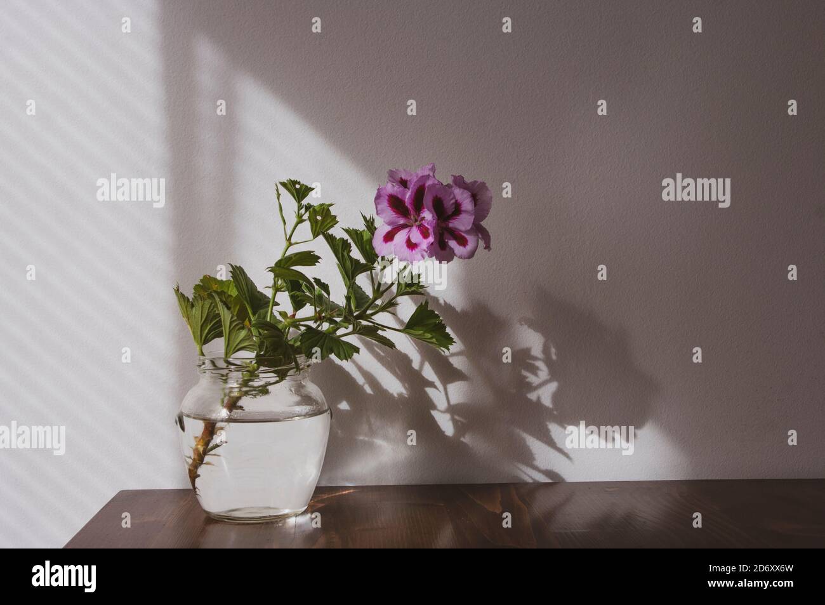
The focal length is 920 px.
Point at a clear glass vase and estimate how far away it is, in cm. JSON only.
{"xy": [253, 439], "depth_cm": 63.2}
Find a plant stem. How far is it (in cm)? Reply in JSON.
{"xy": [207, 440], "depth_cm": 63.7}
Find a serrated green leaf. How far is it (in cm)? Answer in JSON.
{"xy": [233, 332], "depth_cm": 64.5}
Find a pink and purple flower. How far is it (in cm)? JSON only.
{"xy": [431, 216], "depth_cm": 63.3}
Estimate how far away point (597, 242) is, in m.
0.752
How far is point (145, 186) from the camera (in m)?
0.726
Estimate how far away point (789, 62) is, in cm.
75.7
